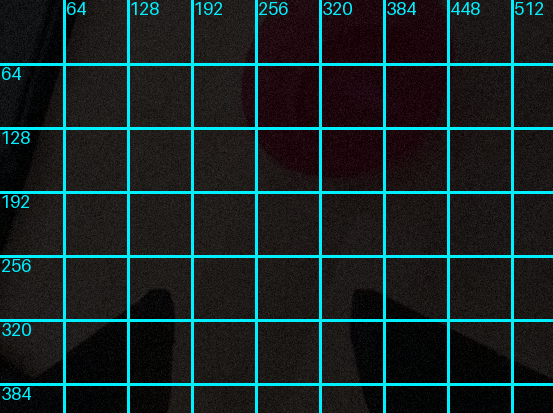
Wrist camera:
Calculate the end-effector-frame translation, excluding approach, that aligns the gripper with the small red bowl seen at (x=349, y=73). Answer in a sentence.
To face the small red bowl seen at (x=349, y=73) head-on, the hand should translate 68 millimetres to the right and 33 millimetres up.
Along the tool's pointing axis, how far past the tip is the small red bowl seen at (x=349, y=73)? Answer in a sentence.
Moving straight along its axis, the tool tip reaches the level of the small red bowl seen at (x=349, y=73) after 240 millimetres.
